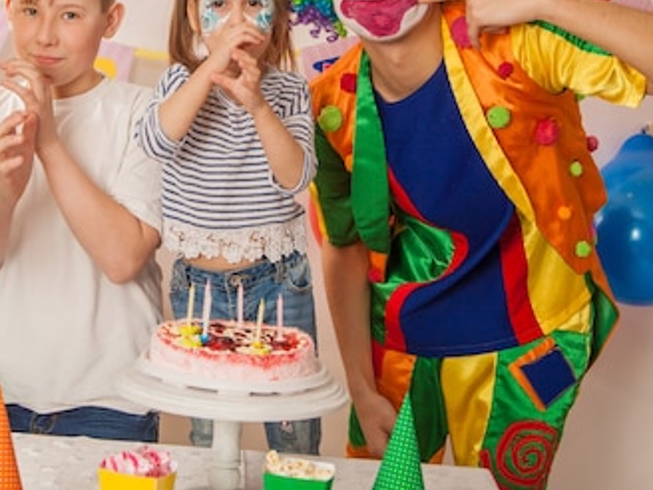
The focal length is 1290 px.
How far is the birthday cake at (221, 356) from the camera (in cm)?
185.5
